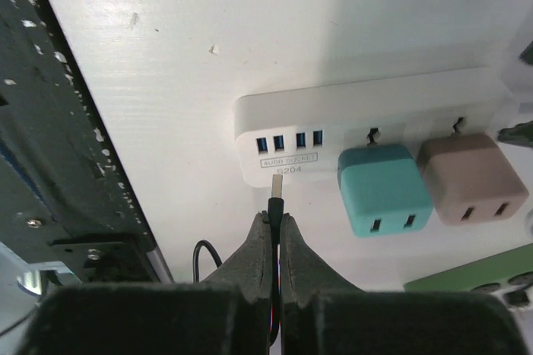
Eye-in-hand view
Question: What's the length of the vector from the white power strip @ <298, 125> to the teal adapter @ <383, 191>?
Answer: Somewhere around 2.2 in.

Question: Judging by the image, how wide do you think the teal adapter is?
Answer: Approximately 1.7 in.

